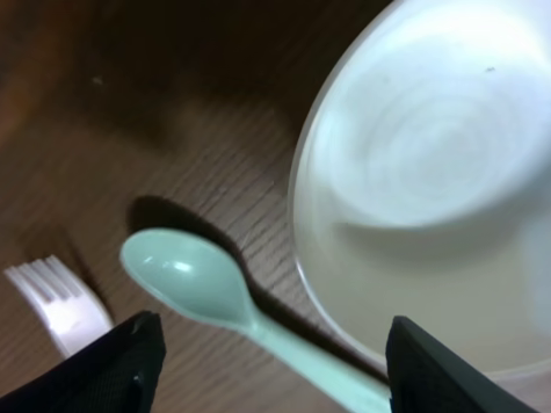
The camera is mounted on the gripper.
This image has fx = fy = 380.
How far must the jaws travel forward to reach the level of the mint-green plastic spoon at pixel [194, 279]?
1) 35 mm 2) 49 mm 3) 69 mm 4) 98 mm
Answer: 2
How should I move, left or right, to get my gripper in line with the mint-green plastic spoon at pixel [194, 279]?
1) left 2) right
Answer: 1
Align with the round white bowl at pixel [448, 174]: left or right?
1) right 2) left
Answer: 1
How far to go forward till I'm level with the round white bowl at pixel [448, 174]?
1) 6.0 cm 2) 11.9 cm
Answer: 1
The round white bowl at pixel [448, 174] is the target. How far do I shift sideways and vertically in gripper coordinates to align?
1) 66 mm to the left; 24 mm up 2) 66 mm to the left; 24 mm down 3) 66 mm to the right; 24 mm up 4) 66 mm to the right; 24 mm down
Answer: 3
